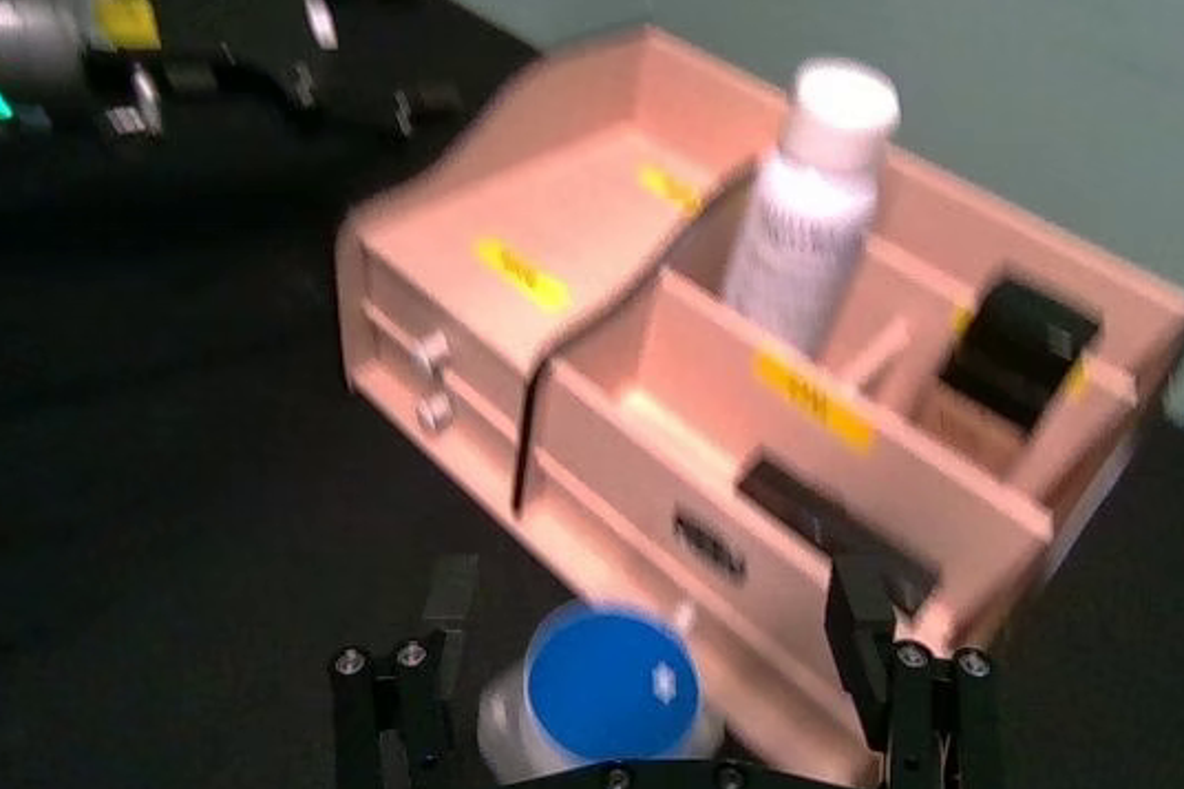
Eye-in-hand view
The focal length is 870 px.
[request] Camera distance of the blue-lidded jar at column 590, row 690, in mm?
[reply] About 257 millimeters
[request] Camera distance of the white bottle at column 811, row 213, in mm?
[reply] About 290 millimeters
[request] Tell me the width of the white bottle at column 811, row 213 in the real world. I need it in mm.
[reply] About 42 millimeters
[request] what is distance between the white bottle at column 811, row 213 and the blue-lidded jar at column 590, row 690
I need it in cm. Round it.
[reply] About 17 centimeters
